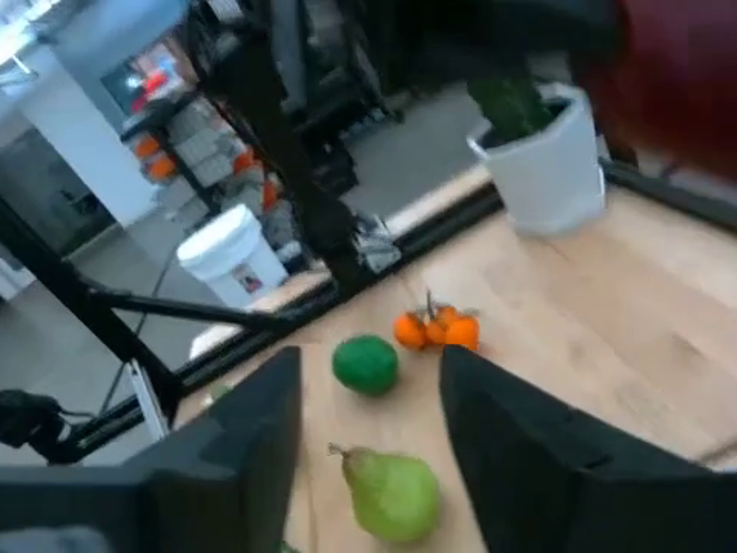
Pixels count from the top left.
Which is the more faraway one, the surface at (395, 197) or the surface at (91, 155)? Probably the surface at (91, 155).
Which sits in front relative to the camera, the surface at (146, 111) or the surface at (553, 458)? The closer one is the surface at (553, 458).
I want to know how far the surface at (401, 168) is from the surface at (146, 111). Roughly 173 centimeters in a straight line.
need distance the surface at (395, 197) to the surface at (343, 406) They're about 268 centimeters apart.
